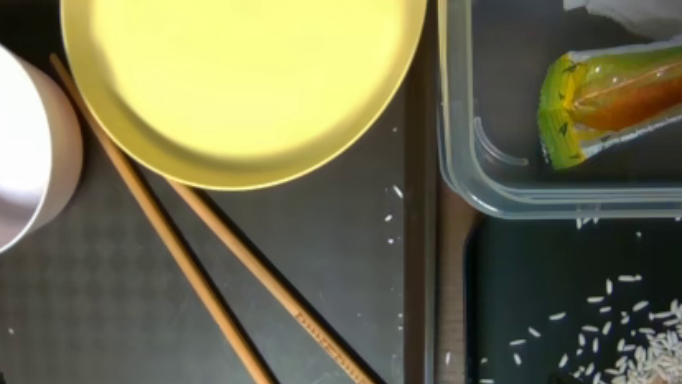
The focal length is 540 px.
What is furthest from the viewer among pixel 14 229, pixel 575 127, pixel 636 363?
pixel 14 229

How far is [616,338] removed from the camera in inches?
10.40

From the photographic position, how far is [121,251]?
29.5 cm

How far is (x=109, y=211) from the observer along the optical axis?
294 millimetres

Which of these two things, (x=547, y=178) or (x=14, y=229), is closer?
(x=547, y=178)

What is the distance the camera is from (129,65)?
28.3 centimetres

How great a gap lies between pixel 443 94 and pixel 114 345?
0.794 feet

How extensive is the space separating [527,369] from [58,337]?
26.6 centimetres

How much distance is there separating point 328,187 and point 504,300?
0.336ft

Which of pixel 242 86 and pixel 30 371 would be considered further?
pixel 30 371

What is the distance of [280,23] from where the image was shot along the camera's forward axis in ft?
0.890

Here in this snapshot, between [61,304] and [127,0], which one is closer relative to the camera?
[127,0]

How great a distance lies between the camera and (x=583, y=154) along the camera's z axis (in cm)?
23.9

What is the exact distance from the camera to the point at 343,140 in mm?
261

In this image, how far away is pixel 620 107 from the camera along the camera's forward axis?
0.791 ft

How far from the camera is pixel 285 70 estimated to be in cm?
27.3

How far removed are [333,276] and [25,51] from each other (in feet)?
0.723

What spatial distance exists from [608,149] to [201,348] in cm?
22.5

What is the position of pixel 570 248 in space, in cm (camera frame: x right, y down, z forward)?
(10.6, 2.7, 26.5)

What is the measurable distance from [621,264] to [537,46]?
0.106 m

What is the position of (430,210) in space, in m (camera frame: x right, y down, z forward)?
(0.043, 0.009, 0.271)

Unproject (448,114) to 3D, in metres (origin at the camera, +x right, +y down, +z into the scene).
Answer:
(0.031, -0.023, 0.167)

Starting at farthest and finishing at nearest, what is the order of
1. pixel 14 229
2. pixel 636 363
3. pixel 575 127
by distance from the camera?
pixel 14 229 > pixel 636 363 > pixel 575 127
